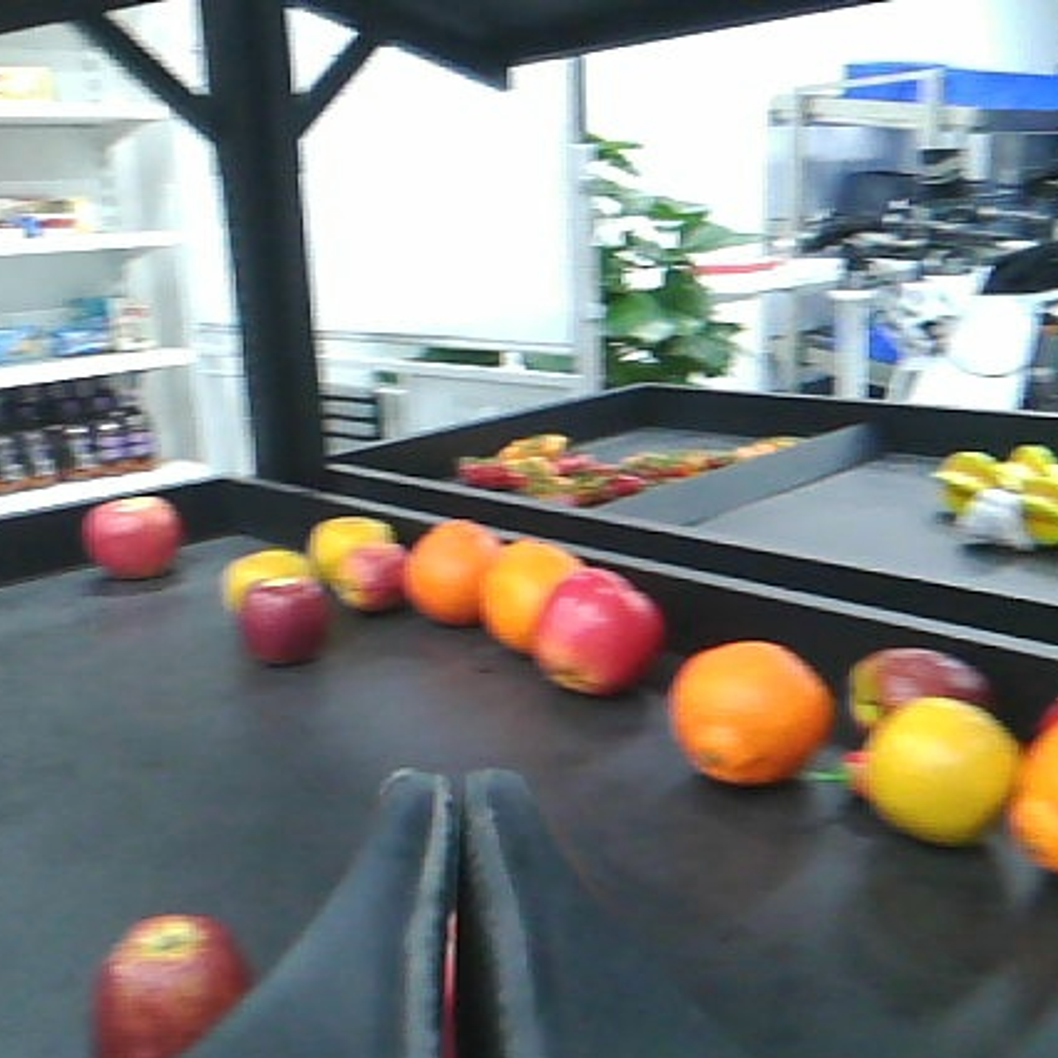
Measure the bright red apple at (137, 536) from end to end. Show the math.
True size ≈ 10.2 cm
Opposite edges: (83, 536), (182, 536)
Size in the image = 182 - 83 = 99 px
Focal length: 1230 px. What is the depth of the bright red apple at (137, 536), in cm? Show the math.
Distance = focal length · true size / size in the image = 1230 · 10.2 / 99 = 126.7 cm
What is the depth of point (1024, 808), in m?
0.657
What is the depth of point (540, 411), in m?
1.861
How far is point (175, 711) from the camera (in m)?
0.959
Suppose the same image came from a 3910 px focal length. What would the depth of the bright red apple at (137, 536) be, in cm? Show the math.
Distance = focal length · true size / size in the image = 3910 · 10.2 / 99 = 402.8 cm
